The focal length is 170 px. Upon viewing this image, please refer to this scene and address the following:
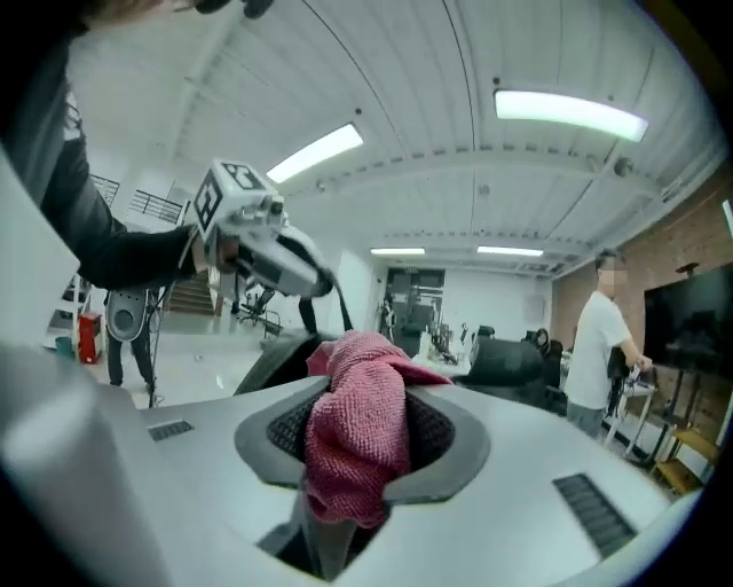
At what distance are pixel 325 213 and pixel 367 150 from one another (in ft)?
6.135

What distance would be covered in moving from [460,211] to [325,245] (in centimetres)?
287.8

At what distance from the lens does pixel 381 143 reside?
1.540 metres

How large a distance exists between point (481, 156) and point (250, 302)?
223.86 inches

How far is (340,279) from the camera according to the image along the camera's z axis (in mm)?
3719

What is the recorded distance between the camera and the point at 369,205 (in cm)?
286.6

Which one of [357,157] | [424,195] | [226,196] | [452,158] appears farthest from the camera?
[424,195]

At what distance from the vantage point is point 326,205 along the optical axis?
3028 millimetres

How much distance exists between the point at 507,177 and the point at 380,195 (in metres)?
1.779

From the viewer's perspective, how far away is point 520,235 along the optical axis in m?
2.519

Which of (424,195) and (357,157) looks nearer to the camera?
(357,157)

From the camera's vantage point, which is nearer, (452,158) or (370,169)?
(452,158)

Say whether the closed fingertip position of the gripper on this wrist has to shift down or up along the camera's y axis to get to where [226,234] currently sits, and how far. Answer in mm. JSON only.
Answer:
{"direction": "up", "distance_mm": 110}

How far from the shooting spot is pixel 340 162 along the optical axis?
1.897 m

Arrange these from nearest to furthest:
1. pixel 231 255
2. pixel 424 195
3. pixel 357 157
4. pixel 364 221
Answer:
pixel 231 255 → pixel 357 157 → pixel 424 195 → pixel 364 221

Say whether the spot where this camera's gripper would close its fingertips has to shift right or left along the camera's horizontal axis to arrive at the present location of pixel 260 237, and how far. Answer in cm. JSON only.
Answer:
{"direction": "left", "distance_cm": 10.2}

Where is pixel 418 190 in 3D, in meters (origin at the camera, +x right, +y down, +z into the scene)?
(0.798, -1.432, 2.234)

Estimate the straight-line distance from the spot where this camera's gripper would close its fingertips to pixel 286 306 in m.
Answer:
4.497

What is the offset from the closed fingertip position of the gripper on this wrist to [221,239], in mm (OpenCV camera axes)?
(-143, -107, 43)

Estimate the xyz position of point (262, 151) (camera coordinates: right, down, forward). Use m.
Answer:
(-1.302, -1.798, 1.705)

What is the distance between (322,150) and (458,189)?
5.955ft

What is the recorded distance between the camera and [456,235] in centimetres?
320.6

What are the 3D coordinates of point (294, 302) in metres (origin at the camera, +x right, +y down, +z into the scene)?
(-1.658, 0.287, 4.041)

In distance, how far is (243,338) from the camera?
3253 millimetres

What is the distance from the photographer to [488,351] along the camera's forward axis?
1.774 ft

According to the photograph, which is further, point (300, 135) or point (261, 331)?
point (261, 331)

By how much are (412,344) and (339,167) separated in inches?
110.77
